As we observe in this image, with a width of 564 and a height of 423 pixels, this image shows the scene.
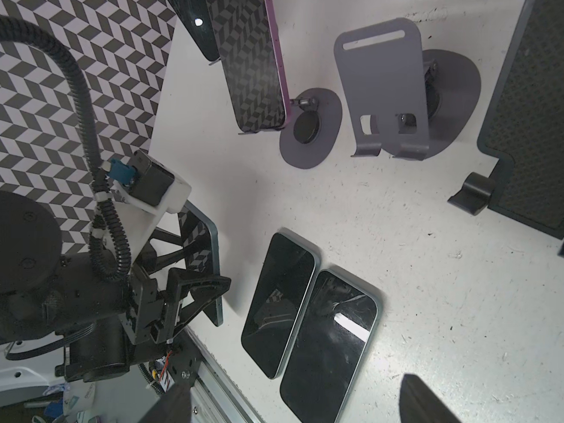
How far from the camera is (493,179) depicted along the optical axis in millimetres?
160

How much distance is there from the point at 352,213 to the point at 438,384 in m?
0.15

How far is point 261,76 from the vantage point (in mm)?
253

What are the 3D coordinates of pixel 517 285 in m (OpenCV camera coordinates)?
(0.156, 0.046, 0.185)

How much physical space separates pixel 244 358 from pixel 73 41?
608mm

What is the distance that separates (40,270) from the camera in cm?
16.0

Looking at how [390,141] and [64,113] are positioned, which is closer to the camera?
[390,141]

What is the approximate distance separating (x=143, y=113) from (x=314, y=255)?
22.04 inches

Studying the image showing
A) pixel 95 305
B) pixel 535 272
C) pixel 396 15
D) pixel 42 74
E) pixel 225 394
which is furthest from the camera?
pixel 42 74

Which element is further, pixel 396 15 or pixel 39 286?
pixel 396 15

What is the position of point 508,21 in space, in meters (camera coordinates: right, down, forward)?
(0.162, -0.128, 0.214)

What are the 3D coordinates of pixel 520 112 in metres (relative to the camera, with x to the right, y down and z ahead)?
(0.108, -0.042, 0.132)

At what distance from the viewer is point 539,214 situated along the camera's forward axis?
0.465ft

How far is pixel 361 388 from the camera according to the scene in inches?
9.60

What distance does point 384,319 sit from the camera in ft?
0.79

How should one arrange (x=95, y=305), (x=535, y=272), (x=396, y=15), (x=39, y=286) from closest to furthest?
(x=39, y=286) < (x=535, y=272) < (x=95, y=305) < (x=396, y=15)

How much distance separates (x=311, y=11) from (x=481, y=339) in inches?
13.87

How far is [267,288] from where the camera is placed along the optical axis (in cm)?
32.7

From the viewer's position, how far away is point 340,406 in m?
0.25

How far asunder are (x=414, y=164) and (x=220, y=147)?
28.5 centimetres

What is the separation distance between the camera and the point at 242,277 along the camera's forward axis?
0.37 meters

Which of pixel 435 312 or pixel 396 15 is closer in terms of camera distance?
pixel 435 312

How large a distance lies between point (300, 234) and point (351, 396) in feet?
0.51
